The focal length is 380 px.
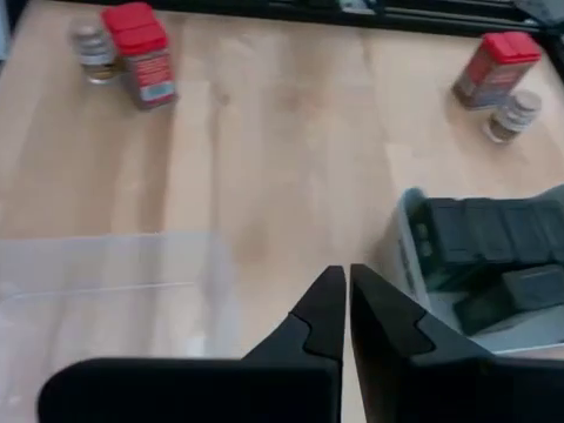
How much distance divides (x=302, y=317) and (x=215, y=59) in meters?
0.459

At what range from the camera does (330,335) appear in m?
0.065

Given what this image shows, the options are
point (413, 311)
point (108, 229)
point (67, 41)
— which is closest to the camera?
point (413, 311)

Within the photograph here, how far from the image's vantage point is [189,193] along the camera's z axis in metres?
0.379

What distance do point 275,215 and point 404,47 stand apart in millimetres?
333

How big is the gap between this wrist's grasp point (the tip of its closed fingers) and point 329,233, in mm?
265

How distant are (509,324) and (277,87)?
1.149 feet

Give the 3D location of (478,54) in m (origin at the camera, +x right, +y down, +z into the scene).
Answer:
(0.236, -0.188, 0.437)

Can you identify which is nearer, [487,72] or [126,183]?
[126,183]

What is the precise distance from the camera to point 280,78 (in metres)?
0.469

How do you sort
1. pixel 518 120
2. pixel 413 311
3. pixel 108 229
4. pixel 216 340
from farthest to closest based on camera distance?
pixel 518 120 → pixel 108 229 → pixel 216 340 → pixel 413 311

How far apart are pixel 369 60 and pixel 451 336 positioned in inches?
19.80

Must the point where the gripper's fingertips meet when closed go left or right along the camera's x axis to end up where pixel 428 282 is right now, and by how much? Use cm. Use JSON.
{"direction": "right", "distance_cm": 10.5}

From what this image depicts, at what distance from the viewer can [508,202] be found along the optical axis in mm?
306

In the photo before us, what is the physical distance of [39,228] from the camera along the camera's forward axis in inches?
13.66

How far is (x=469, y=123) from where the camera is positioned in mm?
465

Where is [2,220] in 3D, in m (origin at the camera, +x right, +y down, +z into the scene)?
(-0.243, 0.008, 0.348)

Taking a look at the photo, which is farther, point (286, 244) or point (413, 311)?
point (286, 244)

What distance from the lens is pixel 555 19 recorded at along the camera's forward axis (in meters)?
0.557

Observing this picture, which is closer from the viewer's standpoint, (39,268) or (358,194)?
(39,268)

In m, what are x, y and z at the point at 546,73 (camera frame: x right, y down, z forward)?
(0.395, -0.206, 0.535)

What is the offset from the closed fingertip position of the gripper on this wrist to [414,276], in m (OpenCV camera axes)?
(0.080, 0.030, 0.169)

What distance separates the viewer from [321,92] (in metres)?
0.465

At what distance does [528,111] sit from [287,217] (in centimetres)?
30.2

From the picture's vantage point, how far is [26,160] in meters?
0.379

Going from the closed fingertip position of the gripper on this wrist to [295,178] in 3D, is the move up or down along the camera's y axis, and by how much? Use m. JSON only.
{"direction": "up", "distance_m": 0.054}

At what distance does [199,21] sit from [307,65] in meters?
0.154
